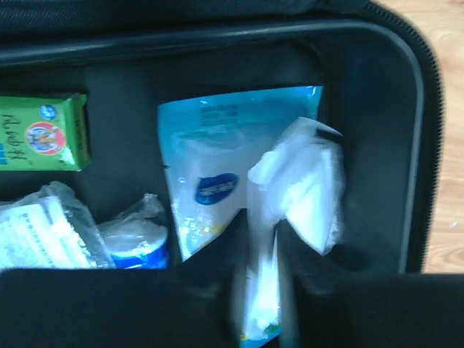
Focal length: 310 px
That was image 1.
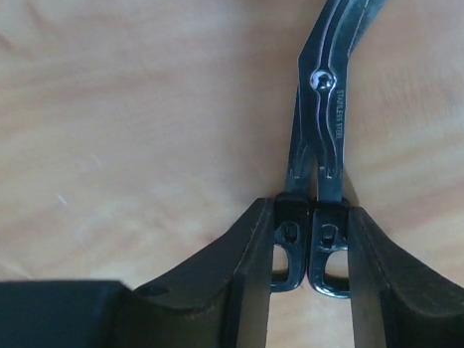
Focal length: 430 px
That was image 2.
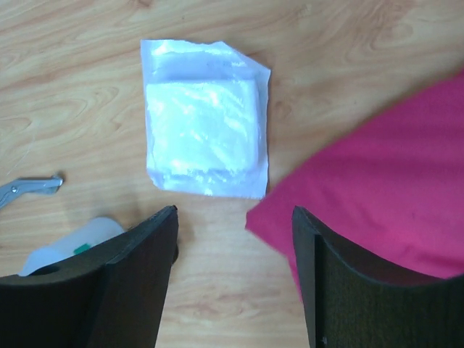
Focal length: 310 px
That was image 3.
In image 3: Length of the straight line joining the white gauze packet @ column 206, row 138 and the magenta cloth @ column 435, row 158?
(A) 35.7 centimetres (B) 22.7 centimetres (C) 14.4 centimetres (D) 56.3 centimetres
(C) 14.4 centimetres
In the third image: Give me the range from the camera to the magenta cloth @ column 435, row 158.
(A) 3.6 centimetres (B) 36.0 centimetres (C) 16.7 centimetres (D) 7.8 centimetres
(C) 16.7 centimetres
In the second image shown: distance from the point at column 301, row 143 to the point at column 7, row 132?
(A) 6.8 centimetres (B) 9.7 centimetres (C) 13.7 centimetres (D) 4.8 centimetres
(B) 9.7 centimetres
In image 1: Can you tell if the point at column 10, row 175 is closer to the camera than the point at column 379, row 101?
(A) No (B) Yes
(A) No
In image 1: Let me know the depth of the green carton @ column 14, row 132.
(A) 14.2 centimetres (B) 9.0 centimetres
(A) 14.2 centimetres
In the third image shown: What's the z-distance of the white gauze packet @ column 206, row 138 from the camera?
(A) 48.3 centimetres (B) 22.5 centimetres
(B) 22.5 centimetres
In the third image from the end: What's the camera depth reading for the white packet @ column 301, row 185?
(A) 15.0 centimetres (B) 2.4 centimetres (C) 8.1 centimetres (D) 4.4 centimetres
(A) 15.0 centimetres
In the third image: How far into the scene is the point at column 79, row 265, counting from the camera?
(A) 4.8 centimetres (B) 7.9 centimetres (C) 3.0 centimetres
(B) 7.9 centimetres
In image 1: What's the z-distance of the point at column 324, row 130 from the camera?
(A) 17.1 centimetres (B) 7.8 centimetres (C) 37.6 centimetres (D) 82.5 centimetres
(A) 17.1 centimetres
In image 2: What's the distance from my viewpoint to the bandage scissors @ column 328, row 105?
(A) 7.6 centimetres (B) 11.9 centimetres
(B) 11.9 centimetres
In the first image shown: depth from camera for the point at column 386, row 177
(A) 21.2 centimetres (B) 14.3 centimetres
(B) 14.3 centimetres
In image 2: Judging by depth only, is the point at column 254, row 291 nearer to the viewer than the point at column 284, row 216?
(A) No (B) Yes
(B) Yes
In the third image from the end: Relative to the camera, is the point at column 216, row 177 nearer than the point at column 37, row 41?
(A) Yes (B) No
(B) No
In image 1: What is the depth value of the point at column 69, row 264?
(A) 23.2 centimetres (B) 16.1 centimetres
(B) 16.1 centimetres
